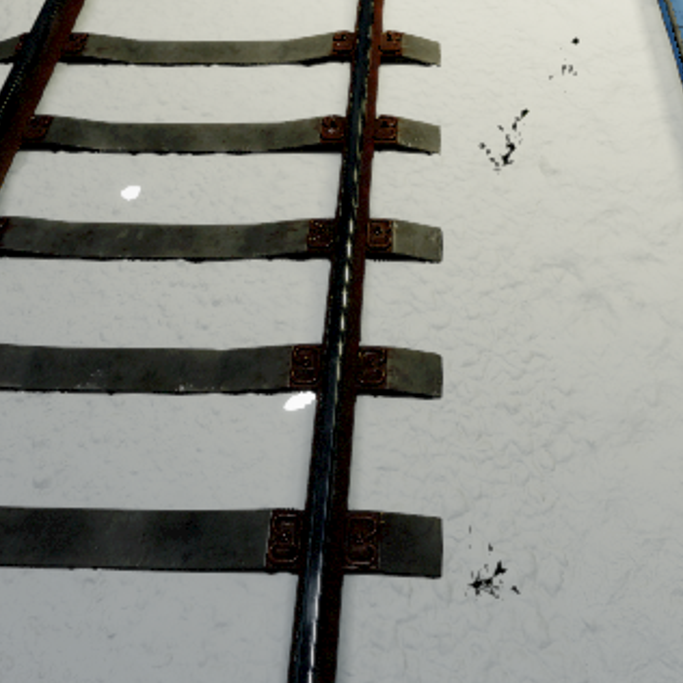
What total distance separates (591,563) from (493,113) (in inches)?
103

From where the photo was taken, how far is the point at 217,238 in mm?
3783

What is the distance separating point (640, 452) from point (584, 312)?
0.75 m

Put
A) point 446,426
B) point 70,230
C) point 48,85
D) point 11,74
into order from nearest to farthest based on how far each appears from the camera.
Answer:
point 446,426, point 70,230, point 11,74, point 48,85

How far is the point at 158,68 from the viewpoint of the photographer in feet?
14.8

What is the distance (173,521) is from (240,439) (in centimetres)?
43

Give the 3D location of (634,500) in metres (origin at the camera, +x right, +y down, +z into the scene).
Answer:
(1.31, 0.69, 3.07)

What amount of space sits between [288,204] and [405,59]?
131 cm

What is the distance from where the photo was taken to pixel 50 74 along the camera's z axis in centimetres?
442

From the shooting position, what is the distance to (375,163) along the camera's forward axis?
3.91 metres

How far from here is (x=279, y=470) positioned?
3200 millimetres

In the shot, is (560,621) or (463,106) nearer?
(560,621)

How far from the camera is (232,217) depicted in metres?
3.88

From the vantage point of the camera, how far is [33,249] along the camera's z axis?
383cm

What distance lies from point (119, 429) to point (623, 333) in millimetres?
2479

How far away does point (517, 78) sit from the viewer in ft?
14.0

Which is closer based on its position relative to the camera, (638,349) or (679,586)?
(679,586)

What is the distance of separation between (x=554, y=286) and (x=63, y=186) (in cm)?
285

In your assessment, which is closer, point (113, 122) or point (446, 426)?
point (446, 426)

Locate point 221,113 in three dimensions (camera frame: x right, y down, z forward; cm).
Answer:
(-74, -145, 427)

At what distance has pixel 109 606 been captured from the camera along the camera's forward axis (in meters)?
3.05

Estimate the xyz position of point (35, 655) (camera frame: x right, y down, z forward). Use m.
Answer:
(-1.17, 1.19, 3.01)

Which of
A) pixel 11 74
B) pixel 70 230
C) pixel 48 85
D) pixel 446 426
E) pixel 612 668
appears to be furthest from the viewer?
pixel 48 85
